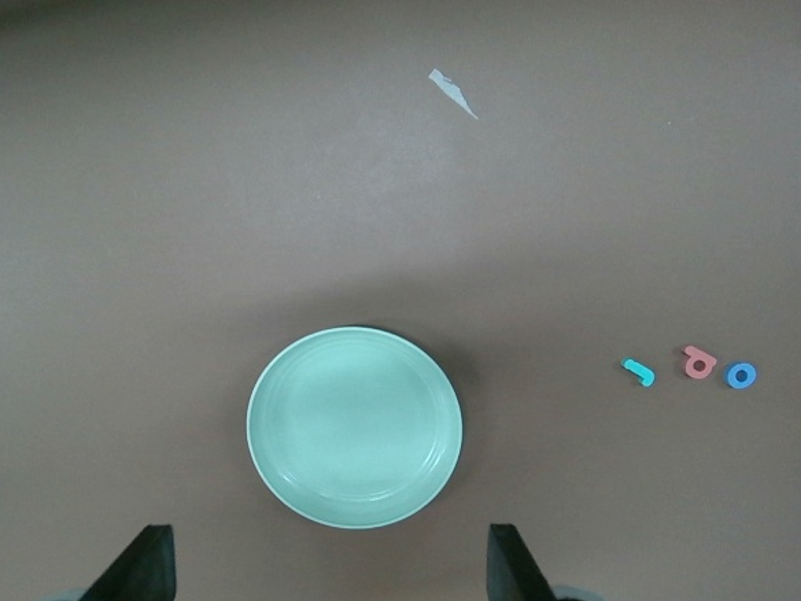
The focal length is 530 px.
- How far do the arm's fingertips sit from the green plate at (353, 426)?
- I'd put it at 13.3 inches.
